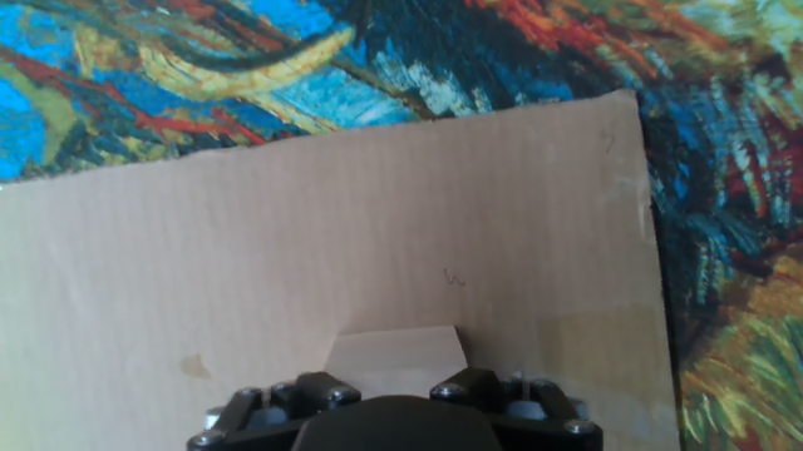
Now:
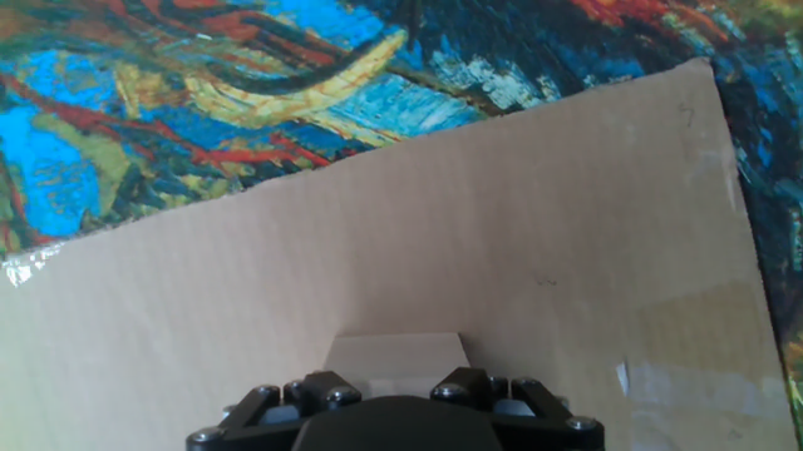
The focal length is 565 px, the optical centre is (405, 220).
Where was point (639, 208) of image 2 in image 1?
[552, 224]
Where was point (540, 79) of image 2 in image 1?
[474, 91]
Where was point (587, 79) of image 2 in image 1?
[518, 97]
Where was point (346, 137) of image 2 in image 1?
[285, 120]
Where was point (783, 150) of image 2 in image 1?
[698, 187]
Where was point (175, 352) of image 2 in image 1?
[93, 305]
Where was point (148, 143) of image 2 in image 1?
[96, 103]
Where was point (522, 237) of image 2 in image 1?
[439, 237]
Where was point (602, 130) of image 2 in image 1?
[526, 146]
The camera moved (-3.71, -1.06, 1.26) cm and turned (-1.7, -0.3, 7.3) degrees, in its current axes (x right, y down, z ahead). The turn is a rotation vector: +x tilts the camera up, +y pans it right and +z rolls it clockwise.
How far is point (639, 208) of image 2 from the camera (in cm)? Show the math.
Match in image 1: (552, 224)
Lens distortion: small
With the camera's turn undone = (552, 224) rotated by (1.7, 0.3, -7.3) degrees = (554, 188)
Disparity in x = 554 - 639 = -85 px
Pixels from centre = 554 - 405 = 149 px
Depth = (focal length * move right - pixels from centre * move ahead) / disparity = (565 * (-3.71) - 149 * 1.26) / (-85) = (-2096.15 - 187.74) / (-85) = -2283.89 / (-85) = 26.9 cm
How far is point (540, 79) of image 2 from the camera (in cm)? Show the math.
Match in image 1: (474, 91)
Lens distortion: small
With the camera's turn undone = (474, 91) rotated by (1.7, 0.3, -7.3) degrees = (459, 65)
Disparity in x = 459 - 540 = -81 px
Pixels from centre = 459 - 405 = 54 px
Depth = (focal length * move right - pixels from centre * move ahead) / disparity = (565 * (-3.71) - 54 * 1.26) / (-81) = (-2096.15 - 68.04) / (-81) = -2164.19 / (-81) = 26.7 cm
